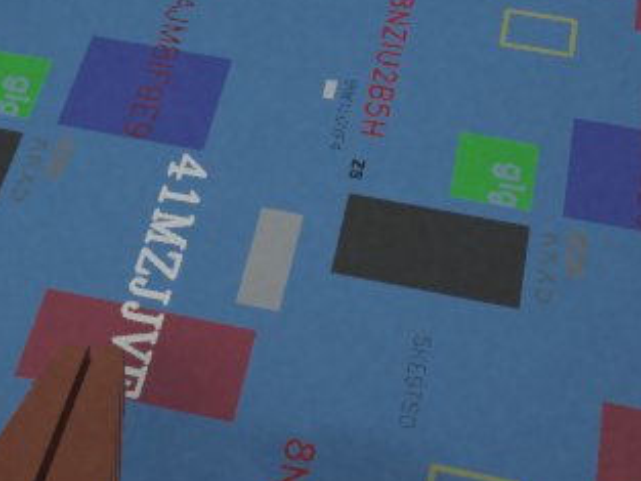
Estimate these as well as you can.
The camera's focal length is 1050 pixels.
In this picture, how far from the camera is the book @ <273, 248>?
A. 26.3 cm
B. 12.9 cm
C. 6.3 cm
B
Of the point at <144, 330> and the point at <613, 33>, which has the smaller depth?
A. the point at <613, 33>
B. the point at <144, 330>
B
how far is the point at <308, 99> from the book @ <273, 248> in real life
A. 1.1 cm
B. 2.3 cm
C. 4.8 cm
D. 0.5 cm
B
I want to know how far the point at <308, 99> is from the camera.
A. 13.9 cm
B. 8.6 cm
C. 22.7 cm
A
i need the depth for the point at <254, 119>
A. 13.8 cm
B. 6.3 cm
A
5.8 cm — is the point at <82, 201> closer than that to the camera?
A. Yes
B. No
B
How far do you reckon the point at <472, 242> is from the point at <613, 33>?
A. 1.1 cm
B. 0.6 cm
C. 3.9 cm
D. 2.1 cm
C
